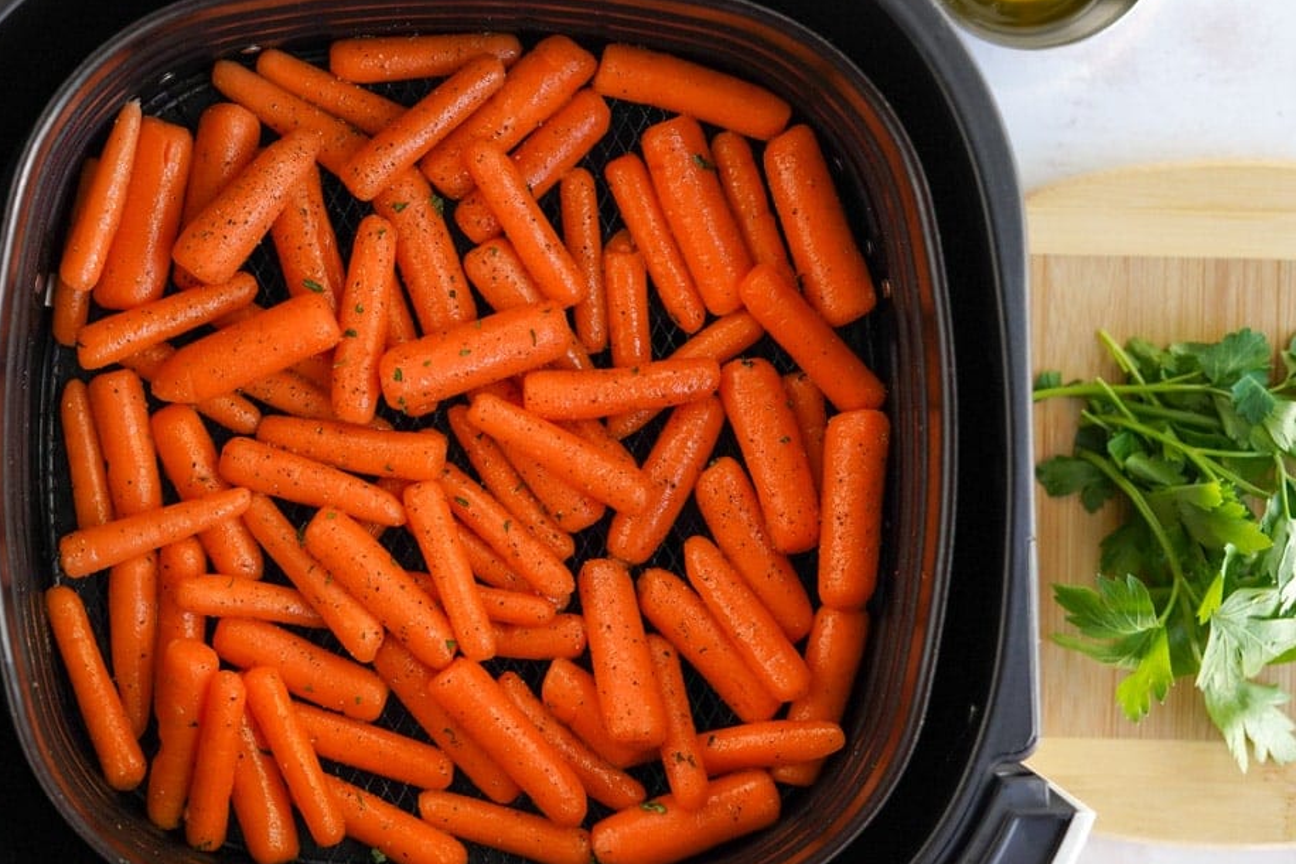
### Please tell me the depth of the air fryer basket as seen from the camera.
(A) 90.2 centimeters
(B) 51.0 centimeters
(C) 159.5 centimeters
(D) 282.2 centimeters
B

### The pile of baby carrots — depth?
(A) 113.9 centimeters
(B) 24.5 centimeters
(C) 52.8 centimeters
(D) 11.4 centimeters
C

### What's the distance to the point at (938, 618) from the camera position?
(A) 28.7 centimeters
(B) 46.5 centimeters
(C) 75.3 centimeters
B

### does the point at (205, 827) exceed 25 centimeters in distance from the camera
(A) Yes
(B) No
A

